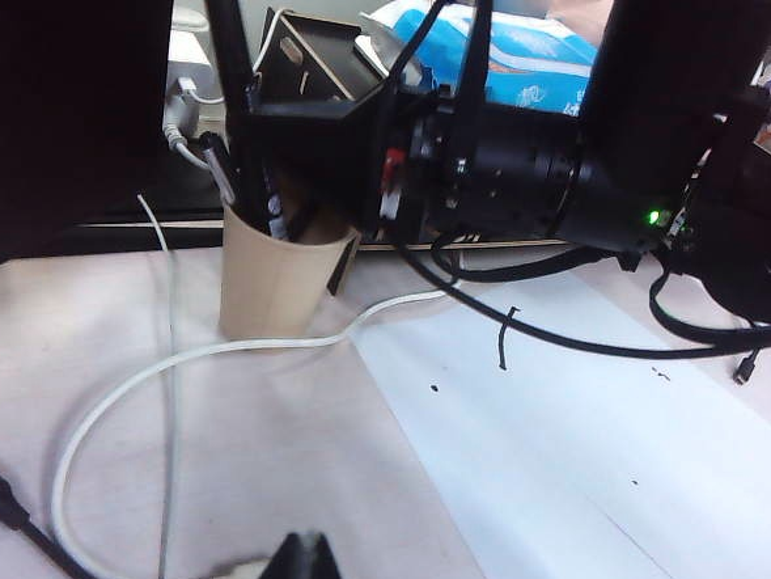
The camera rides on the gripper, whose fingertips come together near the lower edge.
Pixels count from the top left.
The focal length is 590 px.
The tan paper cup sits 12.6 inches from the camera.
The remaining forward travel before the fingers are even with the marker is 8.7 inches.
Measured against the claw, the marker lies left.
